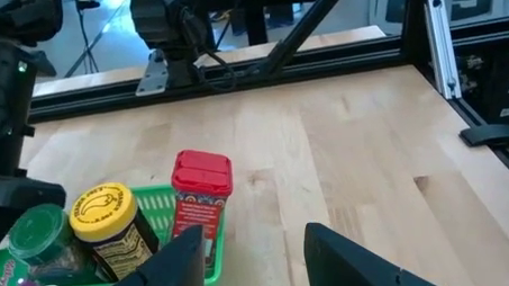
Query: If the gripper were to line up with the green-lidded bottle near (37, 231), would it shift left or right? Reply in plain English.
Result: To reach the green-lidded bottle near (37, 231), the hand has to go left.
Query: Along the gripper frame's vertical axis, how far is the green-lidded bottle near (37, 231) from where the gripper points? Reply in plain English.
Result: The gripper's vertical error to the green-lidded bottle near (37, 231), expressed in its own frame, is 7.0 centimeters down.
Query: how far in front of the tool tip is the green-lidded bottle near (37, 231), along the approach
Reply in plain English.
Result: Along the tool axis, the green-lidded bottle near (37, 231) sits beyond the tool tip by 12.8 centimeters.
